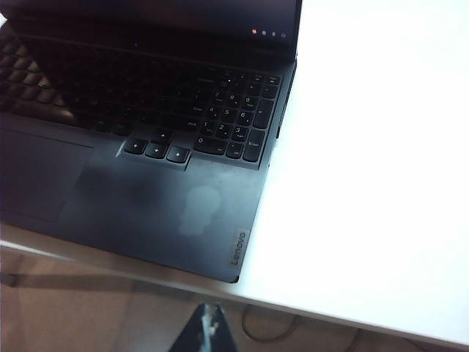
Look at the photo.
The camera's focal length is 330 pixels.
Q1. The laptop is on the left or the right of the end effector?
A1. left

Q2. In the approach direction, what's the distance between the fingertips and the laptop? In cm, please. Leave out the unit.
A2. 25.1

